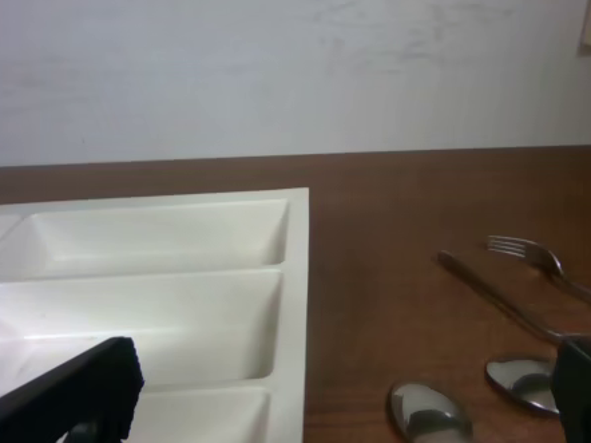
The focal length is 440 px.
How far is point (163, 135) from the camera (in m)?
0.61
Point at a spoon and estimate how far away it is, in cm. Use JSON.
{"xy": [432, 420], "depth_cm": 26.4}
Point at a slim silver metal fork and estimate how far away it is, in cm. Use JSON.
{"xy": [519, 248], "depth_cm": 41.0}
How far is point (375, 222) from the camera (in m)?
0.46
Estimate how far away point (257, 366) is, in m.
0.30
